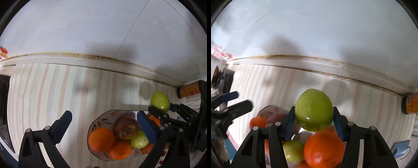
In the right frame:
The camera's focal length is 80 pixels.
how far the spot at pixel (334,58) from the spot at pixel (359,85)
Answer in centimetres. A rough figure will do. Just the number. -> 11
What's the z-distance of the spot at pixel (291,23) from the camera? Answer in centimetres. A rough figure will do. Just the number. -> 9
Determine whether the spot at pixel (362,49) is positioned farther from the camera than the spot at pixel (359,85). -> no
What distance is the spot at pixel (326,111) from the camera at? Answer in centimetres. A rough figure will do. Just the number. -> 9
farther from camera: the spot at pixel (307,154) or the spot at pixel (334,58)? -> spot at pixel (334,58)
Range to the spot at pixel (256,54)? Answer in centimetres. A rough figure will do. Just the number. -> 22
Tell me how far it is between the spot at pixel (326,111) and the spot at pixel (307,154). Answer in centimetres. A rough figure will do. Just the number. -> 9
